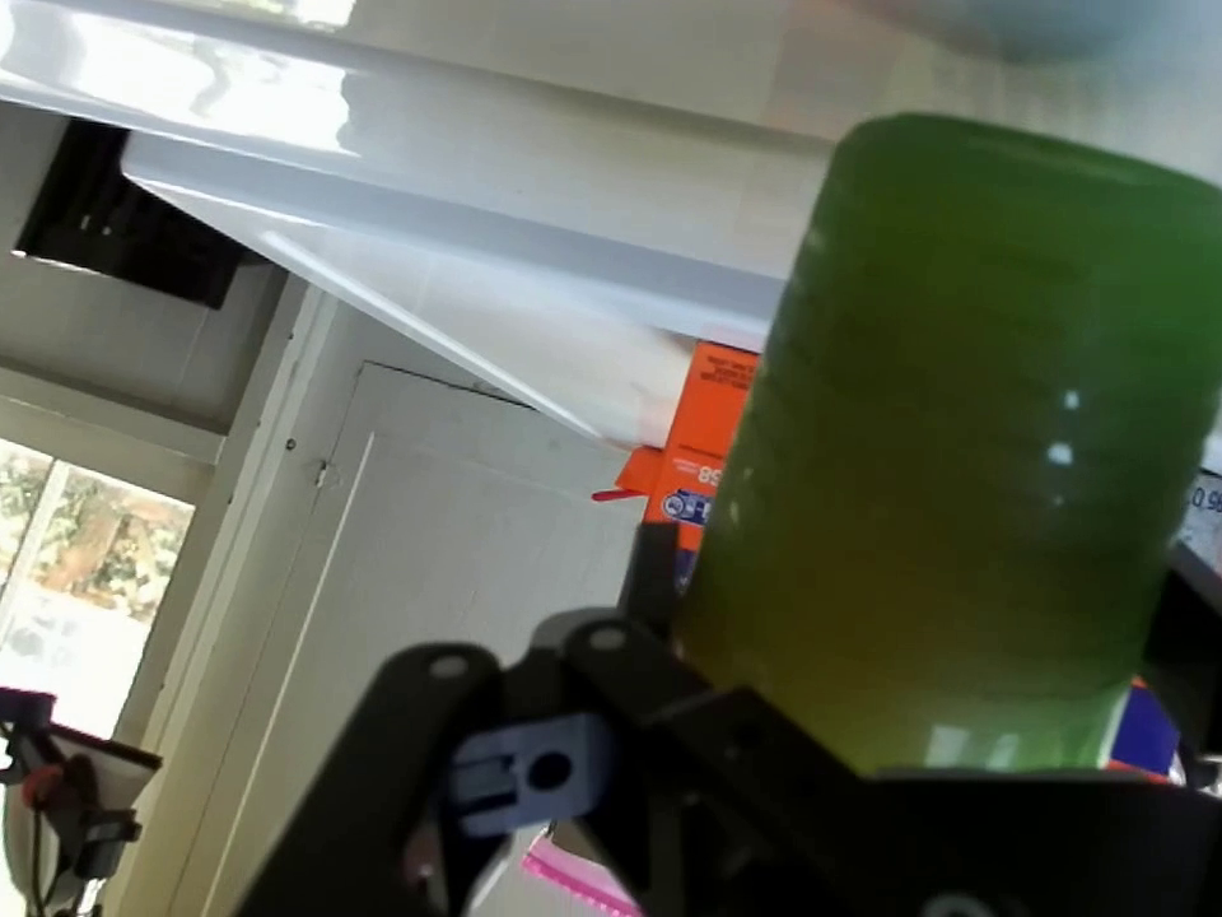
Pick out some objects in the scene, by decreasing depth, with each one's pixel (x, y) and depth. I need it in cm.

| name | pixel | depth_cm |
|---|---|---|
| white door | [447, 512] | 141.9 |
| orange box | [689, 469] | 38.8 |

